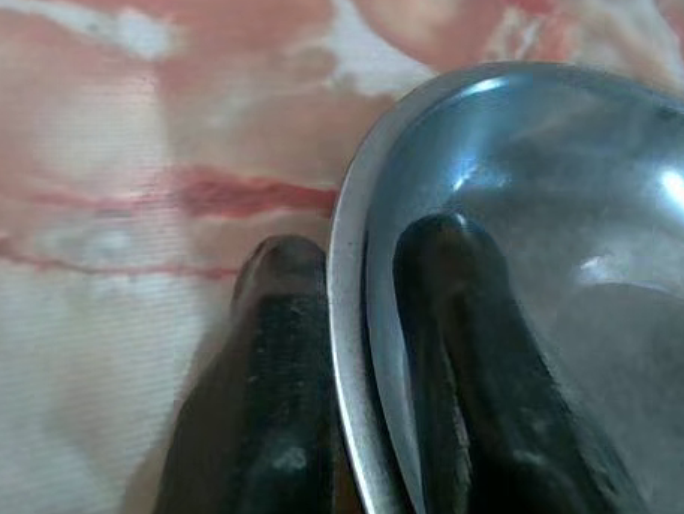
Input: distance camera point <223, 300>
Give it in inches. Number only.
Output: 4.7
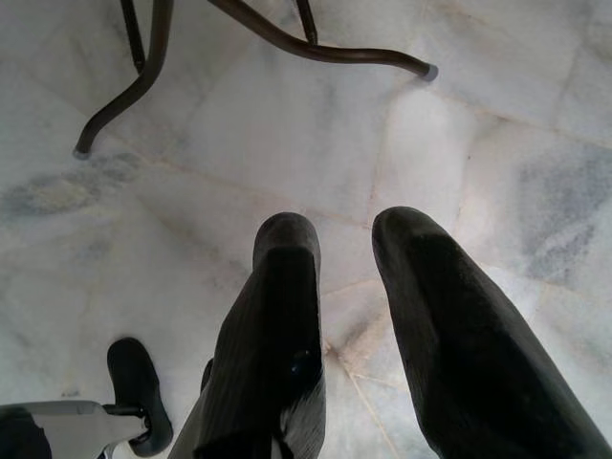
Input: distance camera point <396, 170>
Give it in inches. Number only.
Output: 26.2
